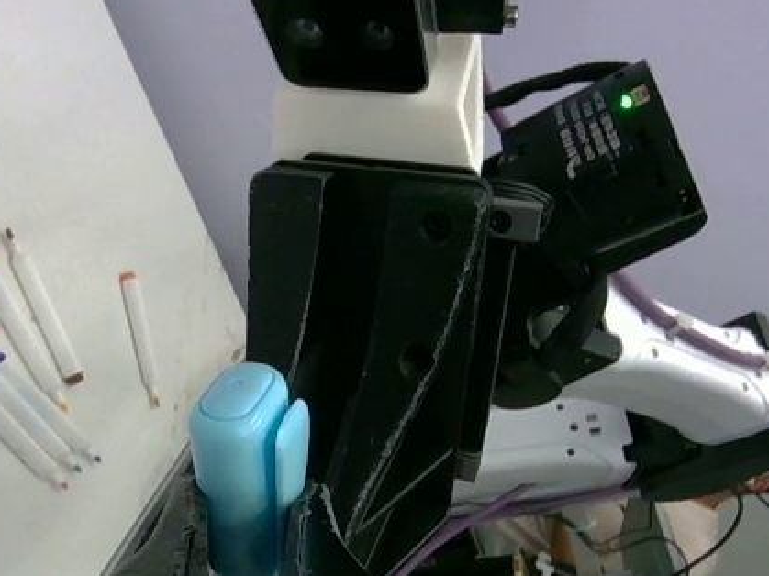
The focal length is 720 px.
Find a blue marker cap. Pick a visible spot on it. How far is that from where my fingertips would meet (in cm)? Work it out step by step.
Where the fingertips would meet: at (269, 487), depth ≈ 14.8 cm
Blue marker cap: at (250, 437), depth ≈ 12.7 cm
Forward = object depth - fingertip depth = 12.7 - 14.8 = -2.1 cm
Right of the fingertips ≈ -0.2 cm
Down from the fingertips ≈ -1.2 cm
Straight-line distance = √(forward² + right² + down²) = √((-2.1)² + (-0.2)² + (-1.2)²) = 2.4 cm
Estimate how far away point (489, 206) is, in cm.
17.7
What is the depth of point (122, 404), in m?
0.546
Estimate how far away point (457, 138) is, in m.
0.186
